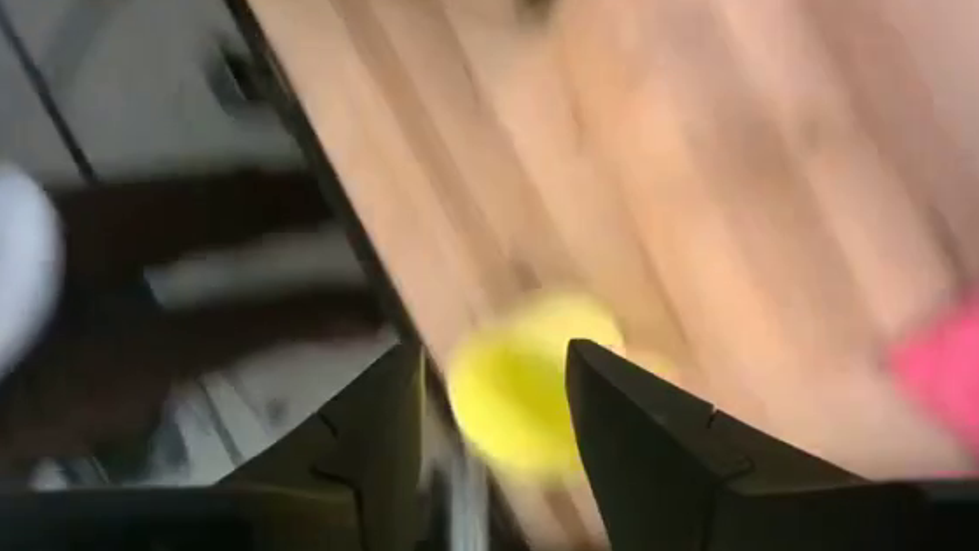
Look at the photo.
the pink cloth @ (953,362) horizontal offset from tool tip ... 0.237 m right
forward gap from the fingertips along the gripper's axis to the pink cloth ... 0.152 m
